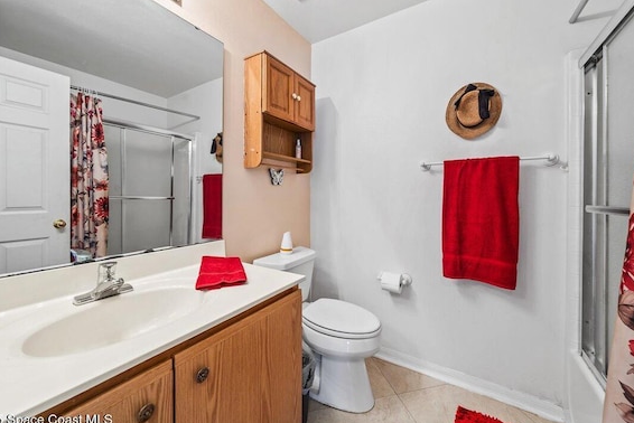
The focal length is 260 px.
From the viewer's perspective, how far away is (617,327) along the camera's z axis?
1.89 feet

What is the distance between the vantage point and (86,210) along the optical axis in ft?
3.03

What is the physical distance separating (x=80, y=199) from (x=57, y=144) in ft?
0.62

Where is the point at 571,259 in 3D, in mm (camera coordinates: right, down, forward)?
(1219, 224, 1240)

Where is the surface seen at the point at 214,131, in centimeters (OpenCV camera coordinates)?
(-52, -41, 130)

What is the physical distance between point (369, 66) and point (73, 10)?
4.99 ft

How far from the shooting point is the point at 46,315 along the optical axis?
75cm

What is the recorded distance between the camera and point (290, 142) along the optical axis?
1.85m

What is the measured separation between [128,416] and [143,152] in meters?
0.90

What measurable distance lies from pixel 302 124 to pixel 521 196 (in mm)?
1312

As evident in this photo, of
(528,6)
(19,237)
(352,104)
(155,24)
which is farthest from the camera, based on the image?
(352,104)

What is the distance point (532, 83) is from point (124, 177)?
1.95 meters

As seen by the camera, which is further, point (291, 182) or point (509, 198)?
point (291, 182)

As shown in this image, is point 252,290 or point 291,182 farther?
point 291,182

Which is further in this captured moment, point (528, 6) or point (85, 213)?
point (528, 6)

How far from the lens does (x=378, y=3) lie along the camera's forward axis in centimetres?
157

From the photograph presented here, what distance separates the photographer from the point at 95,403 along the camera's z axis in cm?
50

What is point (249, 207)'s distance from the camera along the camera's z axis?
153cm

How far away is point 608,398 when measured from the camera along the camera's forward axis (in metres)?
0.58

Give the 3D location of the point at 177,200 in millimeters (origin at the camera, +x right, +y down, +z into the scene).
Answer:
(-635, -52, 1189)

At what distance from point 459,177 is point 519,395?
120cm

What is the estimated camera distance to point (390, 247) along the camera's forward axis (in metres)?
1.74

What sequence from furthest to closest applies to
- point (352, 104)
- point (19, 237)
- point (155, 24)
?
point (352, 104), point (155, 24), point (19, 237)
